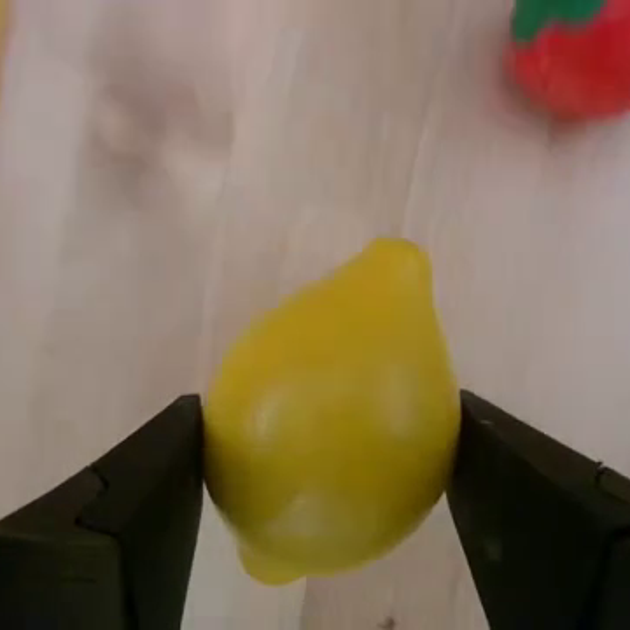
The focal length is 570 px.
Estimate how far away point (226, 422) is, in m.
0.089
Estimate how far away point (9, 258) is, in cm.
15.8
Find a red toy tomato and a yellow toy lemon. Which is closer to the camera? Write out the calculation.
Red toy tomato: at (601, 49), depth ≈ 13.6 cm
Yellow toy lemon: at (333, 412), depth ≈ 8.4 cm
Comparison: 8.4 < 13.6
Answer: yellow toy lemon
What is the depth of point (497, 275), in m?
0.155
